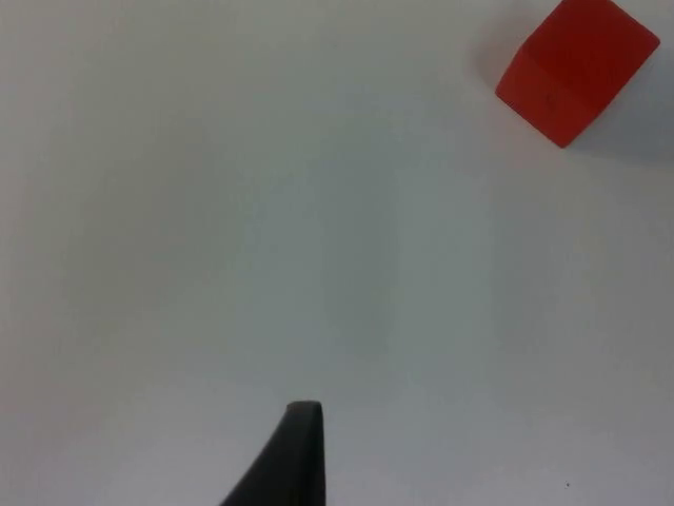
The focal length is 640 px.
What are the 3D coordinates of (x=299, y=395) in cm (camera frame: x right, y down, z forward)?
(-2.0, 6.5, 31.9)

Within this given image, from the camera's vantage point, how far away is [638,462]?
0.32 meters

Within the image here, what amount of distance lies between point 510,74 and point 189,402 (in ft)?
0.74

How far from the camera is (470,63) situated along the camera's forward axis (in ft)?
1.15

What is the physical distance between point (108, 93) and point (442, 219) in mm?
188

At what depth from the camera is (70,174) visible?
33.5 centimetres

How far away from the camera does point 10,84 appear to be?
1.124 feet

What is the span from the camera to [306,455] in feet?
0.34

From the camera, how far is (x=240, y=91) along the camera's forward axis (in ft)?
1.13

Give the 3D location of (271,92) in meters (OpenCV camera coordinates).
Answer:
(-0.037, -0.092, 0.346)

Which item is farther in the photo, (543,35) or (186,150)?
(186,150)

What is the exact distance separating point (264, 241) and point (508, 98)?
0.15 meters

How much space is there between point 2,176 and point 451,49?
0.24 meters

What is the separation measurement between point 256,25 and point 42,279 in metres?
0.17

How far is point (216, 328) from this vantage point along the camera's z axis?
0.32 m

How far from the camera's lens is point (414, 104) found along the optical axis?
0.35 meters

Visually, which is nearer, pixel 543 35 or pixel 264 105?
pixel 543 35

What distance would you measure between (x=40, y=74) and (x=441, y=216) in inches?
8.83

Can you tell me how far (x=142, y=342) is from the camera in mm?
322

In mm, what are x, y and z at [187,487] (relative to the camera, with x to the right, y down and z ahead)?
(-73, 106, 311)
